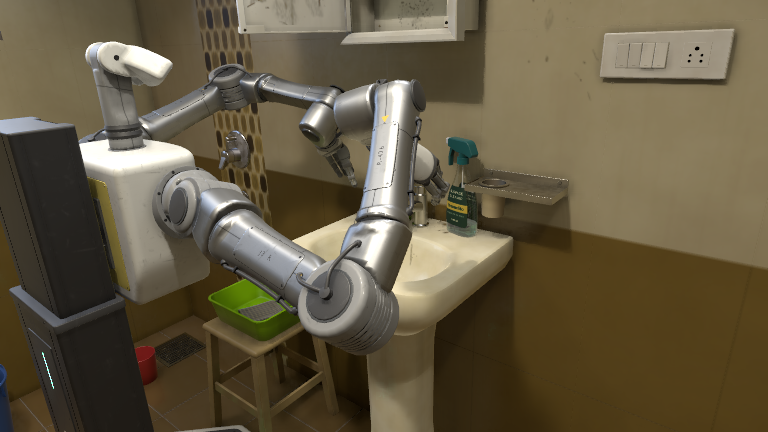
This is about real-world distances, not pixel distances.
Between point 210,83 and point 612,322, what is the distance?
1.183 m

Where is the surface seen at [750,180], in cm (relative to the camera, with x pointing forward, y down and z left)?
(92.5, -6.8, -69.7)

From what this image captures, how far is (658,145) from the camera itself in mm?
1005

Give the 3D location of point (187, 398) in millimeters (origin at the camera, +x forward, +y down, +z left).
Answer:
(1981, 743, 800)

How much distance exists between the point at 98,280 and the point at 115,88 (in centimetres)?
35.6

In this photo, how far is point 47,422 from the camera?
187.8cm

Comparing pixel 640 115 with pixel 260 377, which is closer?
pixel 640 115

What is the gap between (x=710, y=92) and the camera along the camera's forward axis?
36.42 inches

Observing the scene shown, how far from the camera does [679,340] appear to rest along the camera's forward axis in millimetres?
1089

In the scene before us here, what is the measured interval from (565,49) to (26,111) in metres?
1.929

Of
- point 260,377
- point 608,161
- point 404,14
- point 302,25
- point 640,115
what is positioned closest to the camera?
point 640,115

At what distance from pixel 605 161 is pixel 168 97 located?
1828mm

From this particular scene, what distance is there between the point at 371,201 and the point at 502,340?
903mm

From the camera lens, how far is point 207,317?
8.224ft

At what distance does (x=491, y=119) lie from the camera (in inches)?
47.98

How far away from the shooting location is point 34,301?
2.952 feet

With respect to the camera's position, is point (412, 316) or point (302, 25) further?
point (302, 25)

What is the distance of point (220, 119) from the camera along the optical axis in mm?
1940

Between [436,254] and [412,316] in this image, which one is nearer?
[412,316]

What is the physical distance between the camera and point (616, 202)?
3.572ft

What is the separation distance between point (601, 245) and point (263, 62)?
48.53 inches

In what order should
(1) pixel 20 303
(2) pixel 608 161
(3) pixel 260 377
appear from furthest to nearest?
(3) pixel 260 377 > (2) pixel 608 161 > (1) pixel 20 303

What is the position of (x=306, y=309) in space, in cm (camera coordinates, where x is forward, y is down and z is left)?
(59.1, 11.3, 9.4)
